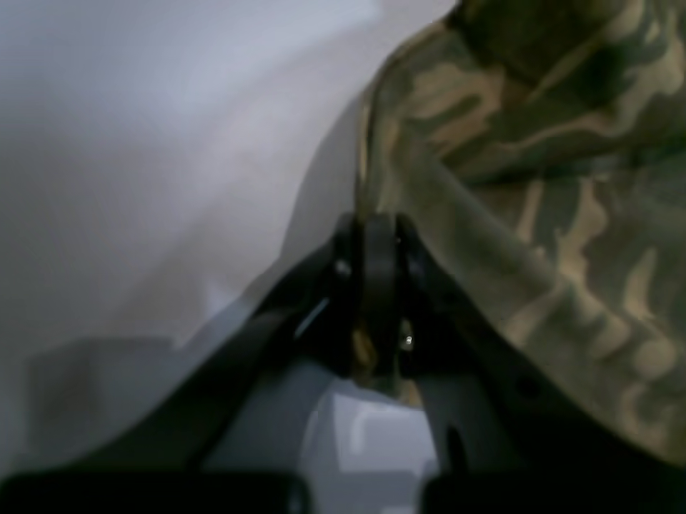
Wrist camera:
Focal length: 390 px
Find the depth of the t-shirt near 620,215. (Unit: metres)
about 0.141m
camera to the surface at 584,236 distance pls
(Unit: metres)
about 0.139m
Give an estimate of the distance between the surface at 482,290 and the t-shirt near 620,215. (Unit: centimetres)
about 6.4cm
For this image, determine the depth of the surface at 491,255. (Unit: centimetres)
about 13.3cm
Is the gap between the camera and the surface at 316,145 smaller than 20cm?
yes
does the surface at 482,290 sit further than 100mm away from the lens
yes
